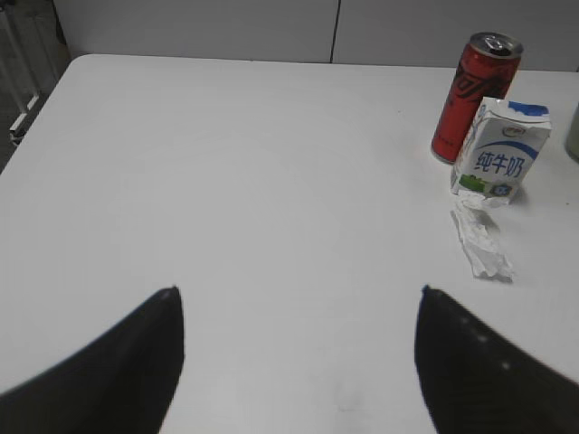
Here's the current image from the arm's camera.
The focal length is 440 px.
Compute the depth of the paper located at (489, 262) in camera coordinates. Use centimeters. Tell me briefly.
Depth: 42.6 cm.

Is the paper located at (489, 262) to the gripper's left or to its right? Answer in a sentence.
I'd say right.

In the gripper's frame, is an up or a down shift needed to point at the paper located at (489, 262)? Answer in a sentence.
The gripper should go down.

